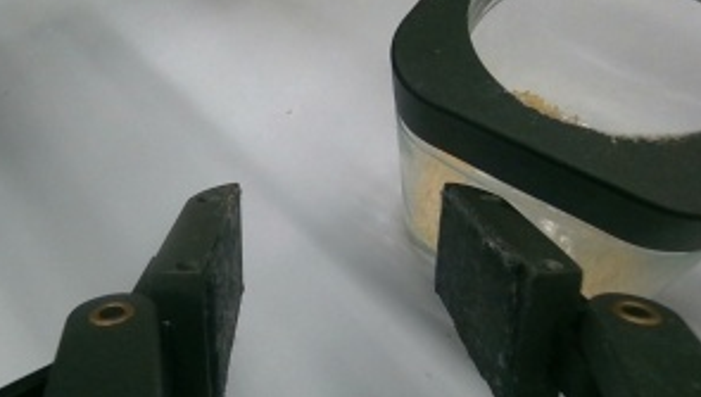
Could you work out the distance between the jar @ x=604, y=139 and point x=352, y=369? Round it. Reply in plain English.
The jar @ x=604, y=139 and point x=352, y=369 are 10 cm apart.
Could you work out the distance between point x=112, y=205 and point x=602, y=158? Round it. Reply in plain English.
Point x=112, y=205 and point x=602, y=158 are 18 cm apart.
Could you work out the distance between point x=343, y=260 and point x=376, y=153? Round it. Reply in plain English.
Point x=343, y=260 and point x=376, y=153 are 4 cm apart.
Could you work out the distance between point x=298, y=284 and point x=112, y=357? Round it. Reply in plain English.
Point x=298, y=284 and point x=112, y=357 are 12 cm apart.
Depth estimate for the jar @ x=604, y=139, please. Round it. Reply in plain English.
The camera depth at the jar @ x=604, y=139 is 9 cm.
how much further back is point x=298, y=284 compared to point x=602, y=158
Round it. Reply in plain English.
Relative to the camera, point x=298, y=284 is deeper than point x=602, y=158 by 8 cm.
Check: point x=352, y=369 nearer than 7 cm to camera? True or false?
false
